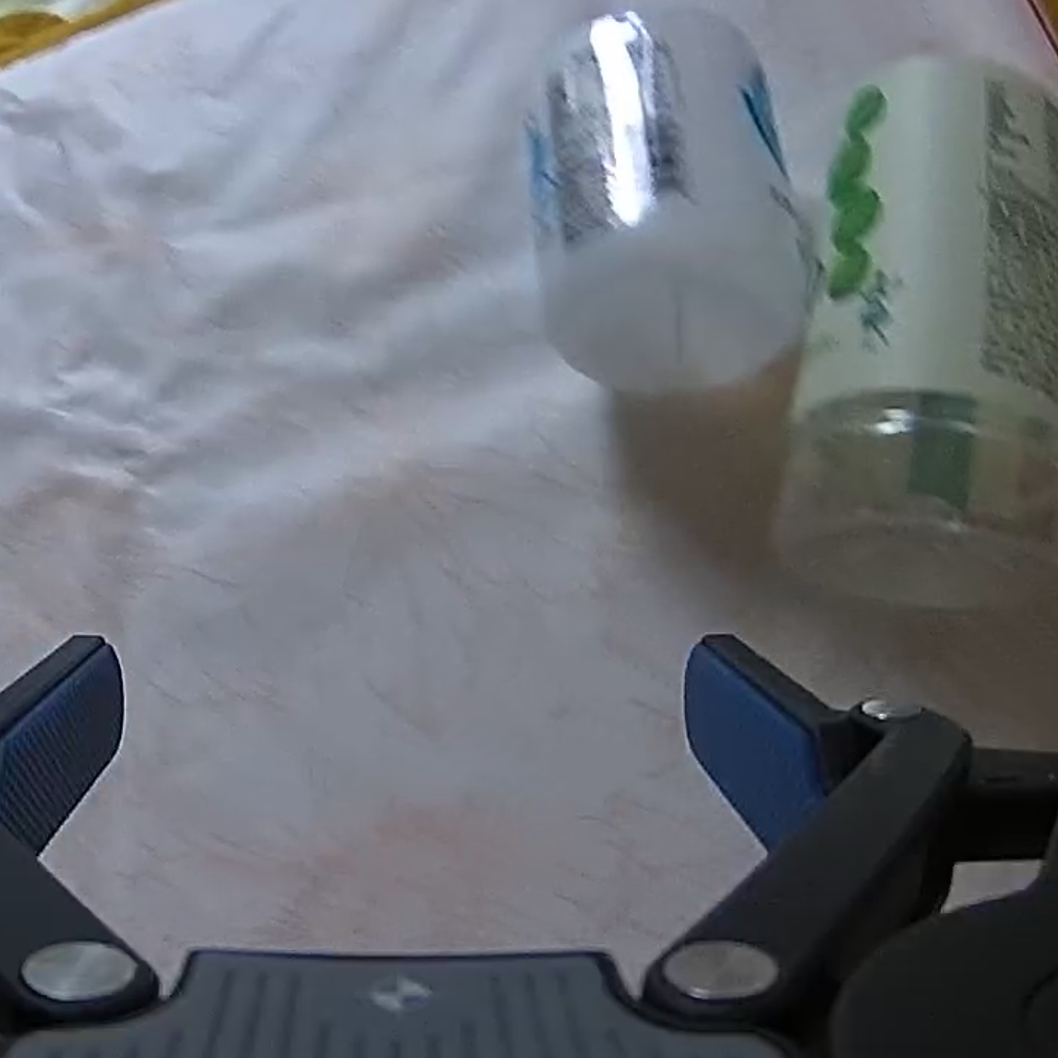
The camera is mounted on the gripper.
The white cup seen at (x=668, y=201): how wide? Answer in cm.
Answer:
About 5.7 cm across.
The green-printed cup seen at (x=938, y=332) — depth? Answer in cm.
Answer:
18.0 cm from the camera.
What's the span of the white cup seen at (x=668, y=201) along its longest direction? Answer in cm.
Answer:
9.1 cm end to end.
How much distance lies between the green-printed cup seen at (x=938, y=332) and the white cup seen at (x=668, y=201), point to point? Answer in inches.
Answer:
They're about 2.4 in apart.
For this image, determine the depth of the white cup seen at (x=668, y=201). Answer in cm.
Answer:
21.4 cm from the camera.
